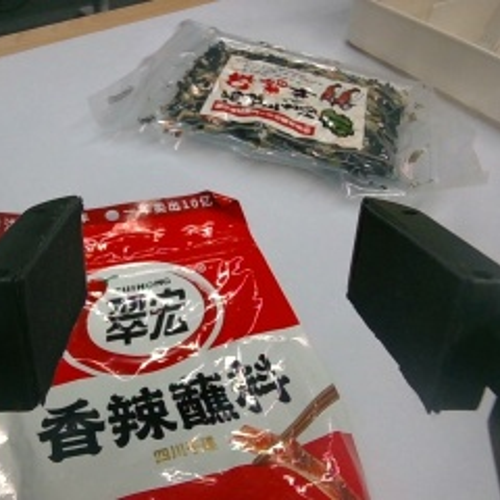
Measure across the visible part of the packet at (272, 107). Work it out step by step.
Physical size ≈ 27.0 cm
Endpoints: (134, 70), (478, 162)
Size in the image = √((478 − 134)² + (162 − 70)²) = 356 px
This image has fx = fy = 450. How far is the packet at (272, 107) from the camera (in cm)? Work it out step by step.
Distance from the camera = focal length × physical size ÷ size in the image = 450 × 27.0 ÷ 356 = 34.1 cm
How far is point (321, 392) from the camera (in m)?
0.208
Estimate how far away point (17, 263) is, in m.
0.078
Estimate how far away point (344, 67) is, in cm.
40.4
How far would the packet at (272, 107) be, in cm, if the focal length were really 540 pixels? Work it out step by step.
Distance from the camera = focal length × physical size ÷ size in the image = 540 × 27.0 ÷ 356 = 41.0 cm
